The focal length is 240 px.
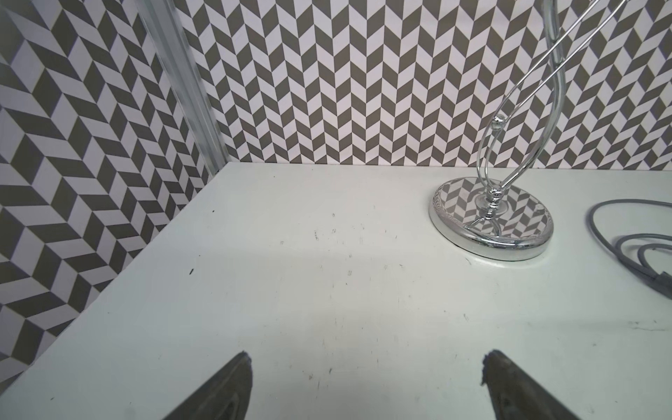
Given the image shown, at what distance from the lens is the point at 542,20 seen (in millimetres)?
321

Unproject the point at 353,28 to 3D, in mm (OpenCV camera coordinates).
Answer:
(-5, -263, 335)

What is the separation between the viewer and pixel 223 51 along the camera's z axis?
0.360 metres

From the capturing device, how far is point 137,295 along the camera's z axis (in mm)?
238

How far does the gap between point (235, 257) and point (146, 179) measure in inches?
7.13

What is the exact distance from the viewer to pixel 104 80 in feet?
0.873

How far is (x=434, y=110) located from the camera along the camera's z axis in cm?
39.1

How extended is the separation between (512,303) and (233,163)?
0.480 metres

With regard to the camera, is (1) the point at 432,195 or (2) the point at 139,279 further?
(1) the point at 432,195

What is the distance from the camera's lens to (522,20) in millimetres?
322

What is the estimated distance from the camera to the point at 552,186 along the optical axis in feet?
1.294

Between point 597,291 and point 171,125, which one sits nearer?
point 597,291

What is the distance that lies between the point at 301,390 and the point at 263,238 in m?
0.173

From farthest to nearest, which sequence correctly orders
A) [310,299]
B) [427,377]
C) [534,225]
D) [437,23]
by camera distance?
[437,23] > [534,225] > [310,299] > [427,377]

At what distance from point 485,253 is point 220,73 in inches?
18.22

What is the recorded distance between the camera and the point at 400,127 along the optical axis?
41.0cm

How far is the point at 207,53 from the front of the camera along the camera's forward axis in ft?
1.190

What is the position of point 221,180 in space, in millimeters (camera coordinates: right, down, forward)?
(-235, -73, 406)

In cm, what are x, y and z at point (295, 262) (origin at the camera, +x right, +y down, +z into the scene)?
(-6.9, 4.0, 26.7)

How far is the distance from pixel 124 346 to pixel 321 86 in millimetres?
383

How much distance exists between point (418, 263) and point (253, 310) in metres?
0.178

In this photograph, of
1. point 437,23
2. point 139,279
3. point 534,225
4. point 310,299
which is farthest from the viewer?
point 437,23

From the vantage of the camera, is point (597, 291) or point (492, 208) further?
point (492, 208)
